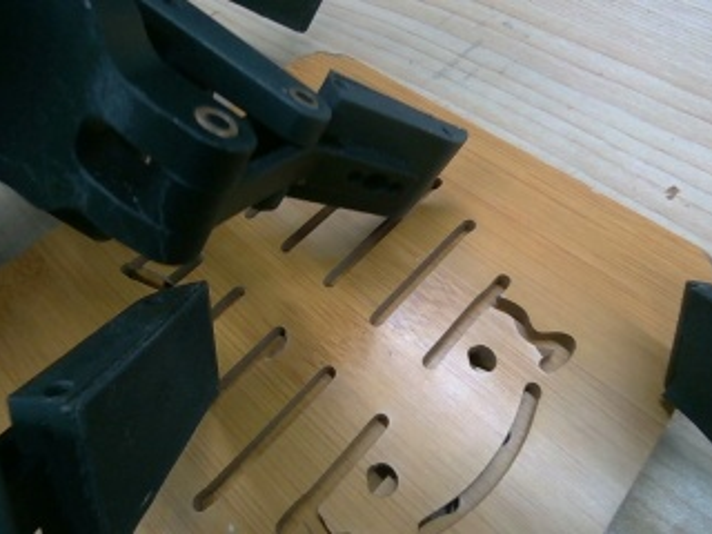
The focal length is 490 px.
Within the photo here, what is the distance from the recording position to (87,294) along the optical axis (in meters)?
0.12

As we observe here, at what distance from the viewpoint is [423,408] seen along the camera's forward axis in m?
0.10

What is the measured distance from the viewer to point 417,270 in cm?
11.3

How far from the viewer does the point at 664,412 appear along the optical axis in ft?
0.30

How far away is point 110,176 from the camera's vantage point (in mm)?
69

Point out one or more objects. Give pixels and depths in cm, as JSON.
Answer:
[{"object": "slotted bamboo board", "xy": [394, 334], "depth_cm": 10.6}]

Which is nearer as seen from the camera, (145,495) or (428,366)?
(145,495)

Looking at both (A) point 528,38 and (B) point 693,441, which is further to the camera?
(A) point 528,38

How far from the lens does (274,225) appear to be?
0.408 ft

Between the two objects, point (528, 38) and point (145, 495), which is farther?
point (528, 38)

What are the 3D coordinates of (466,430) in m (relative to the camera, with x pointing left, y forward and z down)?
(-0.022, 0.094, 0.033)

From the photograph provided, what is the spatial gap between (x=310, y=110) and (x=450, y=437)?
6.6 centimetres

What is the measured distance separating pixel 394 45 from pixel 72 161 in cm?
13.7

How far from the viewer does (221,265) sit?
0.397 ft

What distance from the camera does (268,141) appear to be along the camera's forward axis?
3.08 inches

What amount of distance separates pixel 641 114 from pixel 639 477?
0.11 metres

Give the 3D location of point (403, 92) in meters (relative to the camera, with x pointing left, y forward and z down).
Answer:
(-0.015, 0.144, -0.052)

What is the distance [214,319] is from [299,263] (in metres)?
0.02
